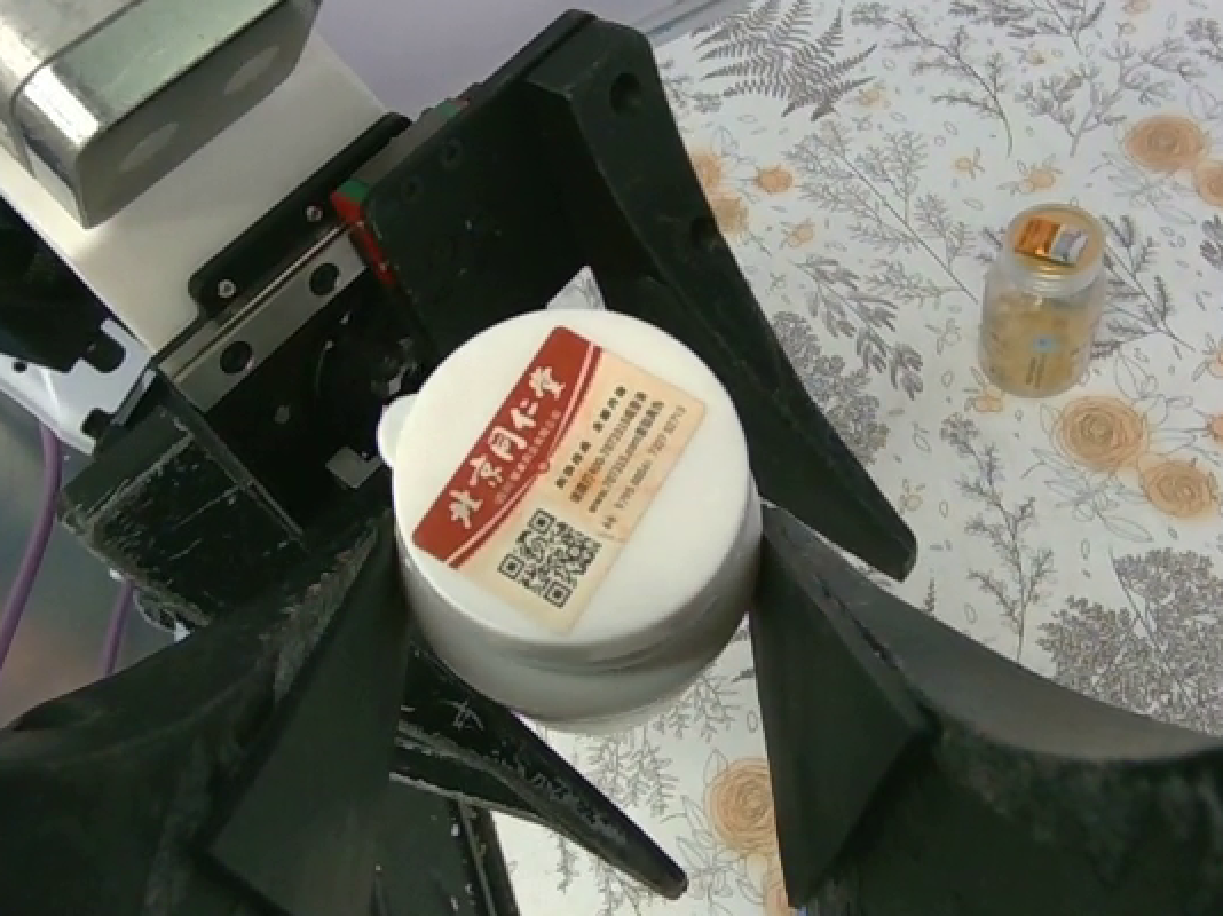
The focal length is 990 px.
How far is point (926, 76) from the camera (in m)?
0.600
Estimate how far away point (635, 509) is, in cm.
10.6
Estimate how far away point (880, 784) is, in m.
0.080
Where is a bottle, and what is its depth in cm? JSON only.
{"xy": [1043, 303], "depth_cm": 42.1}
